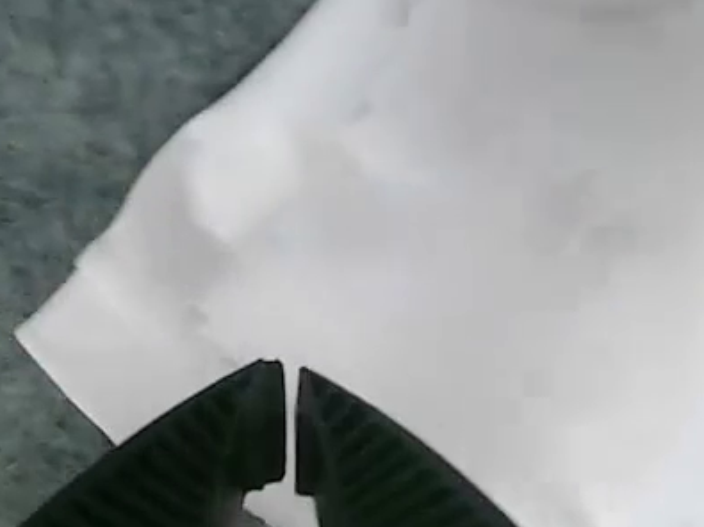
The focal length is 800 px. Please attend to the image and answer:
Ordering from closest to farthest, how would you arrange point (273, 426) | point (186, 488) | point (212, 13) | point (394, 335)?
1. point (186, 488)
2. point (273, 426)
3. point (212, 13)
4. point (394, 335)

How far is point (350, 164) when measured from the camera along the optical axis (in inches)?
7.82

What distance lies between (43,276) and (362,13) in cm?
10.7

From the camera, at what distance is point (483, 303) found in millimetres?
212

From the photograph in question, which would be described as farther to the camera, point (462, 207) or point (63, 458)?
point (63, 458)

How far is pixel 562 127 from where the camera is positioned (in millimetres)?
201

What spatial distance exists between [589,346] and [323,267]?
2.97 inches

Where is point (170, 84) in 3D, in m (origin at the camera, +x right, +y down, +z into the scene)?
(-0.045, -0.044, 0.196)

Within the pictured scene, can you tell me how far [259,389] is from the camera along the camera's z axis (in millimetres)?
127

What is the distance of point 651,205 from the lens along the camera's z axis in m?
0.208

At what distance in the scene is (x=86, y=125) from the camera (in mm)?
199

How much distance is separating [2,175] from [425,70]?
0.358 feet

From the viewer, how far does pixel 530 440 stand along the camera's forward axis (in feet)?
0.738

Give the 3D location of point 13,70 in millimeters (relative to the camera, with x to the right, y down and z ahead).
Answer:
(-82, -47, 193)

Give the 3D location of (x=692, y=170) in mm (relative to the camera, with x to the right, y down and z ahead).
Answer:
(87, -24, 206)

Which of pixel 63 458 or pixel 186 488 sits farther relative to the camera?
pixel 63 458

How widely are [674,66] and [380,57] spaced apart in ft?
0.238

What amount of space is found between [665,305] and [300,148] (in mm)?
106

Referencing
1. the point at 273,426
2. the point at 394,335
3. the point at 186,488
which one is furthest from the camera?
the point at 394,335

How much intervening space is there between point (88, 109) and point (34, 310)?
5.7 cm

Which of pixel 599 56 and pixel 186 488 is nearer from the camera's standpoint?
pixel 186 488

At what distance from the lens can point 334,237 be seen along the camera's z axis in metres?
0.203

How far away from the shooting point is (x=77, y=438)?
0.229 m
